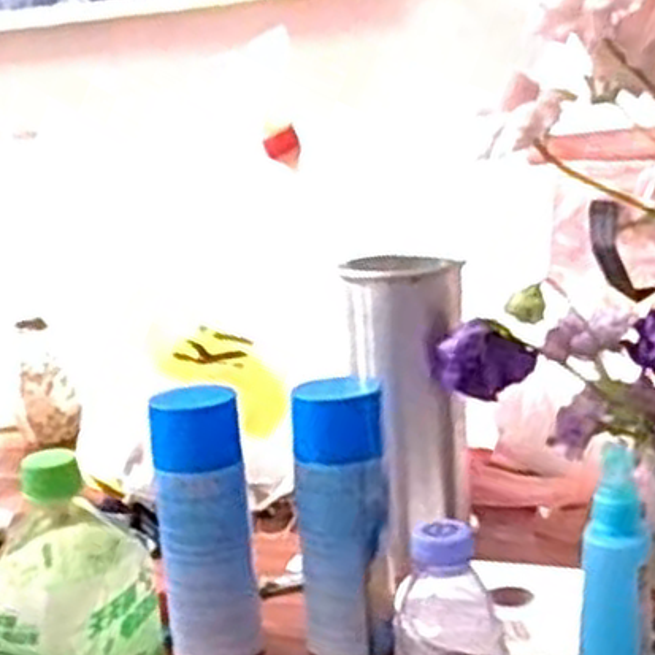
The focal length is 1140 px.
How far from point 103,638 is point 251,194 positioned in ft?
4.625

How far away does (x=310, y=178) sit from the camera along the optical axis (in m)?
1.897

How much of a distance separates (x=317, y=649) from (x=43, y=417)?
627 mm

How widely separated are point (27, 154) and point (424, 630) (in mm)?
1544

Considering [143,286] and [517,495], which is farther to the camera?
[143,286]

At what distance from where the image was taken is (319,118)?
1.865 metres

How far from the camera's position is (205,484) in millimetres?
791

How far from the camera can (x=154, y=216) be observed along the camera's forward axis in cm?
198.8

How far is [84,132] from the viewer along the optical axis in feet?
6.424

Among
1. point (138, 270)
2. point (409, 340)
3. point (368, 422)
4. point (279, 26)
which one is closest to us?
point (368, 422)

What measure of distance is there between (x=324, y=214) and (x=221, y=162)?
0.639ft

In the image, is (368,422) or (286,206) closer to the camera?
(368,422)

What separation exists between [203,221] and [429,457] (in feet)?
3.685

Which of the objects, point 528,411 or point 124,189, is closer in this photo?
point 528,411

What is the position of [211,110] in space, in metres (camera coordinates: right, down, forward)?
(-0.190, -0.354, 1.897)

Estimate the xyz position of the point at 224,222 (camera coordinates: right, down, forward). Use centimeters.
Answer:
(-17.6, -17.7, 195.7)

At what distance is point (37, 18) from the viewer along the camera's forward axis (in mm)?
1826

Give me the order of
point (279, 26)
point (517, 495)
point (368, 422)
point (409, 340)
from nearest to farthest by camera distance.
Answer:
point (368, 422) < point (409, 340) < point (517, 495) < point (279, 26)

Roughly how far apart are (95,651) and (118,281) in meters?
1.495

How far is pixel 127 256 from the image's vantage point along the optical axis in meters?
2.009

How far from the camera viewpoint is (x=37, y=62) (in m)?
1.922

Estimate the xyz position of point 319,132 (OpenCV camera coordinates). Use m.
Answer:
(-0.014, -0.311, 1.864)

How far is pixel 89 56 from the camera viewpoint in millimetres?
1903
